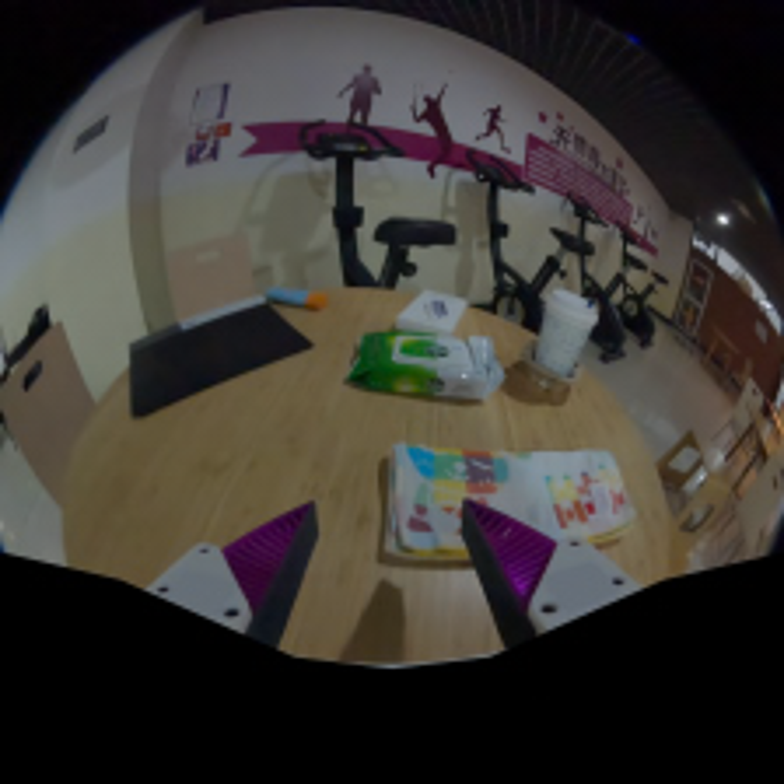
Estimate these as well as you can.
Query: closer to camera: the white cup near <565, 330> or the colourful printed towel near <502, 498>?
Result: It's the colourful printed towel.
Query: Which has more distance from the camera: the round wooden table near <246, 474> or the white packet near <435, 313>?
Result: The white packet is more distant.
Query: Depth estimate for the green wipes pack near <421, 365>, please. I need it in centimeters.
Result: The depth is 41.1 cm.
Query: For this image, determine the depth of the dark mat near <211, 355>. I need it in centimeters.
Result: It's 44.0 cm away.
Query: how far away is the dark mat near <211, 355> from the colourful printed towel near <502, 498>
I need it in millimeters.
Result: roughly 469 mm
